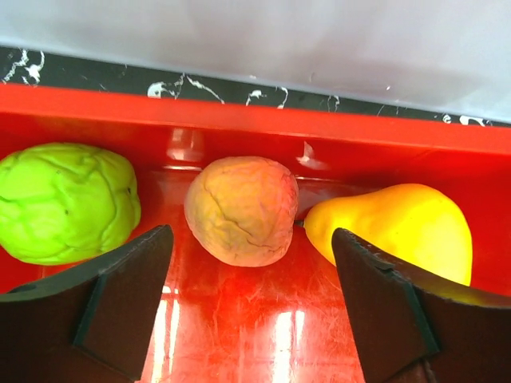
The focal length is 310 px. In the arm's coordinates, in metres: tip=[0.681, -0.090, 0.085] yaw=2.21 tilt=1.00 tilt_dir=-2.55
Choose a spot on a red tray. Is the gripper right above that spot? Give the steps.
Red tray: pixel (270, 323)
Where the gripper would land: (252, 234)
Offset right in the picture ≈ 0.016 m
Offset up in the picture ≈ -0.057 m
Picture right, in the arm's axes = (cos(yaw), sin(yaw)) = (cos(2.21), sin(2.21)) = (-0.597, 0.803)
Picture up, in the arm's axes = (-sin(yaw), cos(yaw)) = (-0.803, -0.597)
Move = offset right × picture right + offset up × picture up = 0.016 × (-0.597, 0.803) + (-0.057) × (-0.803, -0.597) = (0.036, 0.047) m
New position = tip + move = (0.681, -0.090) + (0.036, 0.047) = (0.717, -0.043) m
Distance to move = √(0.036² + 0.047²) = 0.059 m
Lined up (within 0.02 m)? 0.059 ≥ 0.02, so no
